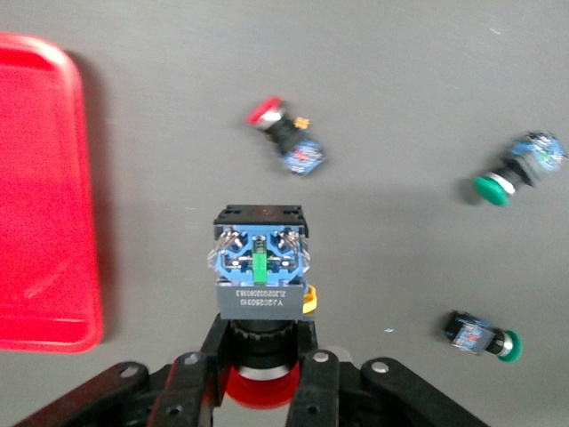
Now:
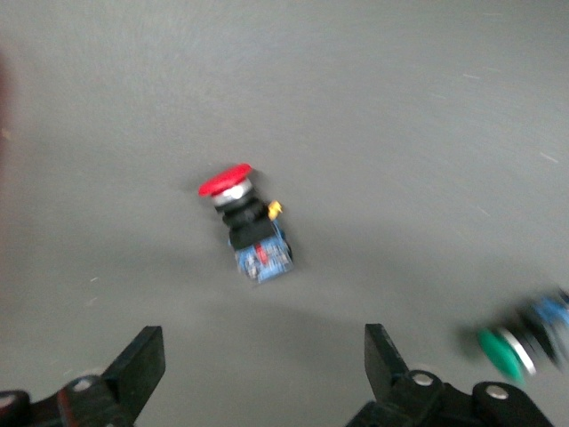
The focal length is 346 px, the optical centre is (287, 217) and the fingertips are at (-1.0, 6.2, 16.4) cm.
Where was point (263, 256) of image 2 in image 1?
[302, 156]
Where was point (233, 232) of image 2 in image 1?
[277, 144]
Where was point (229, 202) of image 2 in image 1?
[271, 126]
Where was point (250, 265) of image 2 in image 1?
[294, 164]
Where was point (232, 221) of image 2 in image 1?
[275, 137]
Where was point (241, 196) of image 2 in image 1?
[278, 120]
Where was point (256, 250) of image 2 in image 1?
[296, 153]
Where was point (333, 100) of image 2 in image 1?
[325, 35]
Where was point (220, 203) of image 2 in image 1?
[265, 127]
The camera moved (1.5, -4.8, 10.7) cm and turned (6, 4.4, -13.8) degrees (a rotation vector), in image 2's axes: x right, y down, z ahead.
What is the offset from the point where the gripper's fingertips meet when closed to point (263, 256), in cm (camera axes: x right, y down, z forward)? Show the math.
Match in image 1: (302, 156)
Lens distortion: small
With the camera's turn undone = (302, 156) rotated by (-6, -4.4, 13.8) degrees = (285, 195)
Parallax in y = 195 - 256 = -61 px
Pixels from centre = 195 - 217 = -22 px
Depth = (focal length · move down - pixels from centre · move ahead) / parallax = (346 · (-4.8) - (-22) · 10.7) / (-61) = (-1660.8 - (-235.4)) / (-61) = -1425.4 / (-61) = 23.4 cm
Right of the camera = (x - centre x) · depth / focal length = (263 - 287) · 23.4 / 346 = -1.6 cm
Down from the camera = (y - centre y) · depth / focal length = (256 - 217) · 23.4 / 346 = 2.6 cm
From the fingertips = (right, down, depth) - fingertips = (-1.6, 2.6, 23.4) - (-1.0, 6.2, 16.4) = (-0.6, -3.6, 7.0) cm
Would closing now pinch that exact spot? no
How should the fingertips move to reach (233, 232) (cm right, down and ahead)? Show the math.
Match in image 1: (277, 144)
Lens distortion: small
With the camera's turn undone = (277, 144) rotated by (-6, -4.4, 13.8) degrees = (264, 177)
Parallax in y = 177 - 232 = -55 px
Pixels from centre = 177 - 217 = -40 px
Depth = (focal length · move down - pixels from centre · move ahead) / parallax = (346 · (-4.8) - (-40) · 10.7) / (-55) = (-1660.8 - (-428)) / (-55) = -1232.8 / (-55) = 22.4 cm
Right of the camera = (x - centre x) · depth / focal length = (233 - 287) · 22.4 / 346 = -3.5 cm
Down from the camera = (y - centre y) · depth / focal length = (232 - 217) · 22.4 / 346 = 1.0 cm
From the fingertips = (right, down, depth) - fingertips = (-3.5, 1.0, 22.4) - (-1.0, 6.2, 16.4) = (-2.5, -5.2, 6.0) cm
Would closing now pinch that exact spot? no
